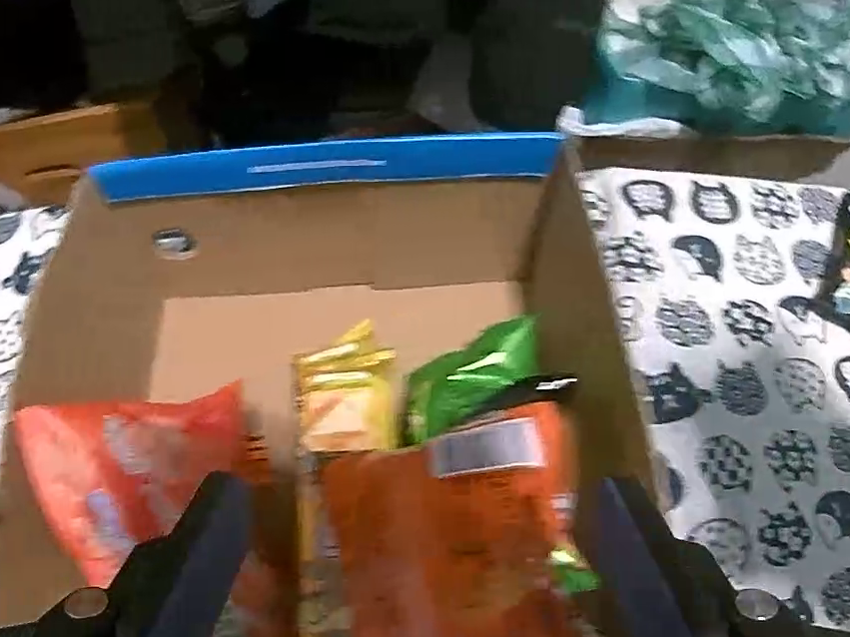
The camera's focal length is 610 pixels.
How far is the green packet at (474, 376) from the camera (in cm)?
26.7
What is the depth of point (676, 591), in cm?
7.5
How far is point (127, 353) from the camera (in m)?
0.292
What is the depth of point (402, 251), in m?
0.321
